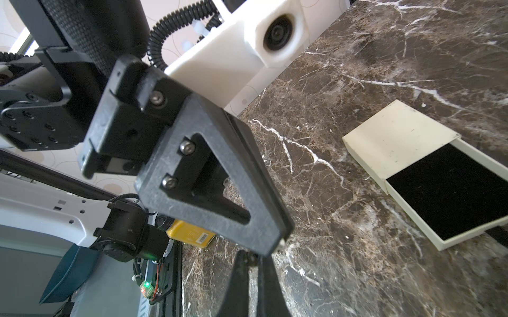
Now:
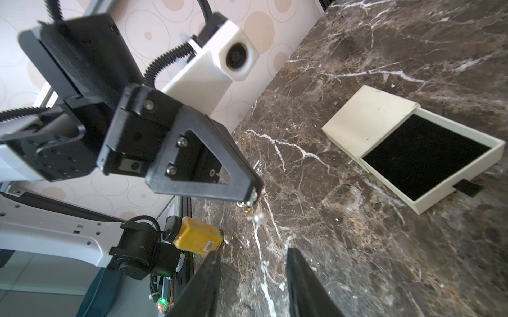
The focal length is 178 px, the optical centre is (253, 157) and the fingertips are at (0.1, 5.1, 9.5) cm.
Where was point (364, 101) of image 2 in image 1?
[395, 118]
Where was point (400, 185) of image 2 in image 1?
[426, 218]
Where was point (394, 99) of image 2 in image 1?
[432, 124]
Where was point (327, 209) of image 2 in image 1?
[336, 224]
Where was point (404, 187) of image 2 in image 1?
[430, 221]
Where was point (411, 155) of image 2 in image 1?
[440, 187]
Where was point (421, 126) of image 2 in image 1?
[456, 158]
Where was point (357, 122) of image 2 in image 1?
[385, 139]
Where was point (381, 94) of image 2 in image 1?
[416, 114]
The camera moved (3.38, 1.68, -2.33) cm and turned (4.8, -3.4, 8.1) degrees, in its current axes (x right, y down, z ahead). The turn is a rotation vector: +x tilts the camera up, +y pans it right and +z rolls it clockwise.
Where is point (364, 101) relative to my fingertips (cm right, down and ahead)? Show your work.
Match in image 1: (395, 118)
Lens distortion: small
With the camera's turn undone = (395, 118) rotated by (-4.8, 3.4, -8.1) degrees = (404, 111)
Shift in x = 404 - 364 = 40 px
Pixels from centre = 404 - 253 = 151 px
Depth = (focal length · move right - pixels from centre · move ahead) / shift = (178 · 3.38 - 151 · (-2.33)) / 40 = (601.64 - (-351.83)) / 40 = 953.47 / 40 = 23.8 cm
Right of the camera ≈ 14.9 cm
Down from the camera ≈ -7.0 cm
Offset = (right, down, depth) - fingertips = (14.9, -7.0, 23.8) - (0.1, 5.1, 9.5) = (14.8, -12.1, 14.3) cm
Would the fingertips close on that exact spot? no
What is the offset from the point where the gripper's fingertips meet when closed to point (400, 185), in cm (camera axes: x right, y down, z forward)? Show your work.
Match in image 1: (426, 218)
Lens distortion: small
With the camera's turn undone = (426, 218) rotated by (-4.8, 3.4, -8.1) degrees = (462, 211)
Shift in x = 462 - 400 = 62 px
Pixels from centre = 462 - 253 = 209 px
Depth = (focal length · move right - pixels from centre · move ahead) / shift = (178 · 3.38 - 209 · (-2.33)) / 62 = (601.64 - (-486.97)) / 62 = 1088.61 / 62 = 17.6 cm
Right of the camera ≈ 14.6 cm
Down from the camera ≈ 2.6 cm
Offset = (right, down, depth) - fingertips = (14.6, 2.6, 17.6) - (0.1, 5.1, 9.5) = (14.5, -2.5, 8.1) cm
Would the fingertips close on that exact spot? no
